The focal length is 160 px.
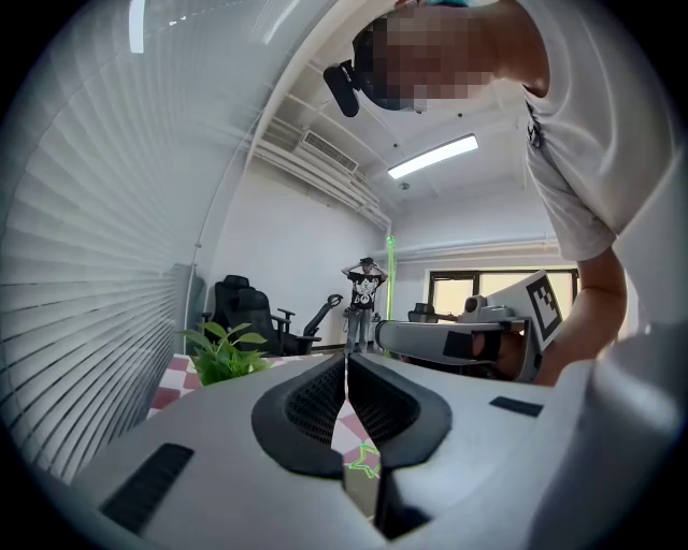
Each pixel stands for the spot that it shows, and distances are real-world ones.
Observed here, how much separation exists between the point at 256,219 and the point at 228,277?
84.8 centimetres

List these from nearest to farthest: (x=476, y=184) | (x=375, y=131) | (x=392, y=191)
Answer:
(x=375, y=131), (x=476, y=184), (x=392, y=191)

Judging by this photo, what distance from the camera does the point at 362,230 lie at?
331.2 cm

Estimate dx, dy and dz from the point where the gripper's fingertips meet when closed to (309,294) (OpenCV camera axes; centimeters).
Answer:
(-58.9, 27.1, 243.0)

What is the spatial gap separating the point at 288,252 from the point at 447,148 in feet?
8.115

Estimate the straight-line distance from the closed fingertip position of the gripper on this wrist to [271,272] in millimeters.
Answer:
2281

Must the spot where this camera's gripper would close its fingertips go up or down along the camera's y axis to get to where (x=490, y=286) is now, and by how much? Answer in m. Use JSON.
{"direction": "down", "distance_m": 0.146}

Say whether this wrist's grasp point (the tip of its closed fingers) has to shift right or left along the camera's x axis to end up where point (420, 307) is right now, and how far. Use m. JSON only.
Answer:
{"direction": "right", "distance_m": 1.043}

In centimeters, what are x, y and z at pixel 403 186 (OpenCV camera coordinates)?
(113.2, -172.3, 282.6)

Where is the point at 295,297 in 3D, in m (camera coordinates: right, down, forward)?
(-0.764, 0.341, 2.383)

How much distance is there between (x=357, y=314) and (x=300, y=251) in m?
1.275

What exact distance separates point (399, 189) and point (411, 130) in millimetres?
1316

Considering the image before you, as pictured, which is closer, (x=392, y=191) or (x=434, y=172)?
(x=434, y=172)

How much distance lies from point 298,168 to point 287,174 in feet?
1.105

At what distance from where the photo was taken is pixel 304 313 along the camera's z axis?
248.6 centimetres

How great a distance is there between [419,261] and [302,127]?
9.477 feet

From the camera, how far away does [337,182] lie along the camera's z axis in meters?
2.372

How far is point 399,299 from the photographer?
10.383 feet

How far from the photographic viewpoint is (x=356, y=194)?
2676 mm

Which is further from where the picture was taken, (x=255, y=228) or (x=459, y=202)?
(x=459, y=202)

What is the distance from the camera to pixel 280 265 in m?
2.226

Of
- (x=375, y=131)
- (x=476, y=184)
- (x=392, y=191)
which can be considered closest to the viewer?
(x=375, y=131)

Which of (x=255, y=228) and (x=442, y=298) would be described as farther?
(x=442, y=298)

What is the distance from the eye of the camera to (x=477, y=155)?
1602 mm

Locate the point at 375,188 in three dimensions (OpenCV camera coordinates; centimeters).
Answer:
(58.9, -168.4, 291.2)

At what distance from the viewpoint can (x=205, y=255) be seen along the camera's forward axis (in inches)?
59.05

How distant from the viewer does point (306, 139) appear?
1691mm
